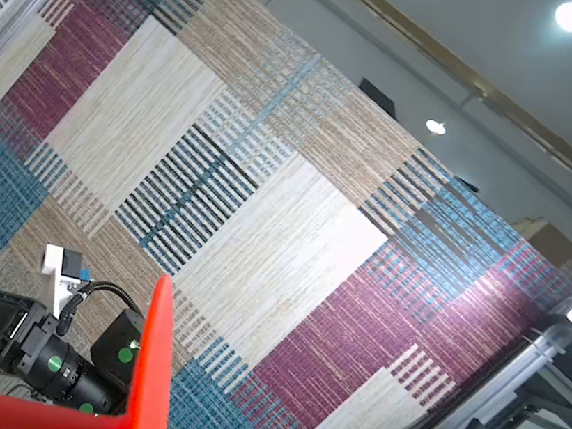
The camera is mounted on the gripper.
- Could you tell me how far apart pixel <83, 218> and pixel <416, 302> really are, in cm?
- 58.3 cm
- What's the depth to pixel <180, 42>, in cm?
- 87.1 cm
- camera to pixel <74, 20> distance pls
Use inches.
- 34.2 in
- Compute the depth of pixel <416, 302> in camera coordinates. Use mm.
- 868 mm
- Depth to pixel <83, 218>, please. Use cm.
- 82.5 cm
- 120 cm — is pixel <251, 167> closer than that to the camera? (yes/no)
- yes
